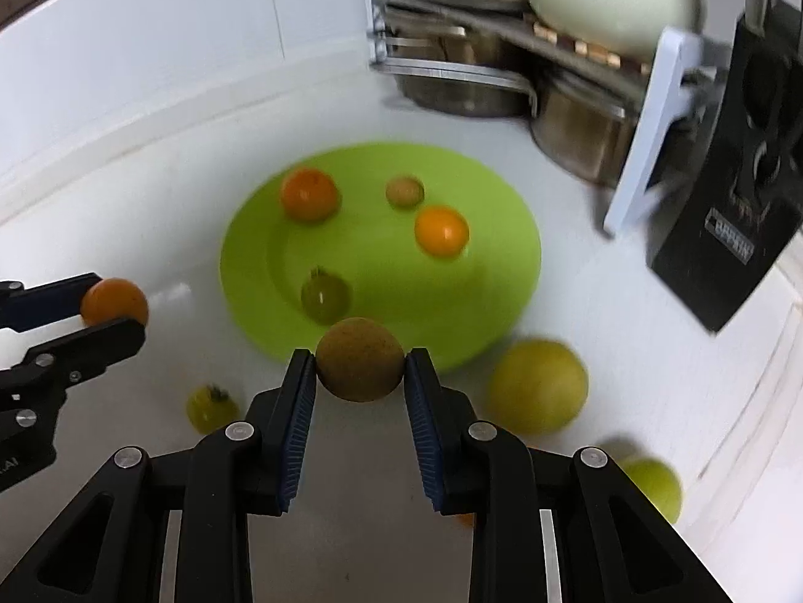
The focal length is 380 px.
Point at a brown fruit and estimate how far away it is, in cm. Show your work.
Pixel: (359, 360)
Opposite edges: (316, 359), (403, 359)
Size in the image = 403 - 316 = 87 px
Real size ≈ 2.7 cm
Depth = focal length × real size / size in the image = 380 × 2.7 / 87 = 11.8 cm
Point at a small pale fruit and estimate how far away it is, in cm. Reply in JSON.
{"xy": [537, 388], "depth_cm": 14.8}
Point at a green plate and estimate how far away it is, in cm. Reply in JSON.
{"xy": [451, 307], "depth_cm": 22.2}
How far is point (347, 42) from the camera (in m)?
0.471
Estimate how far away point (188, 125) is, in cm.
44.8
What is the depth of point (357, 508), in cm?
15.7
